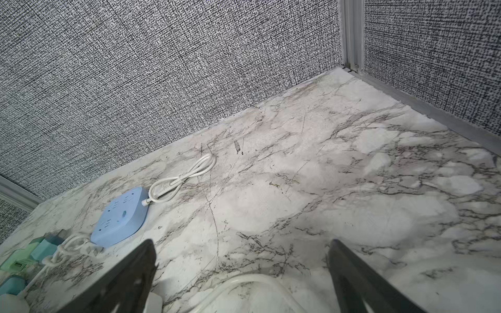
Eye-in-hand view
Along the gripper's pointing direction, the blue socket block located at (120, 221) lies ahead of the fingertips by 17 centimeters.
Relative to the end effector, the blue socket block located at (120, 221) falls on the left.
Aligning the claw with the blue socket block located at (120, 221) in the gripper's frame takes 23 centimeters to the left and 17 centimeters down.
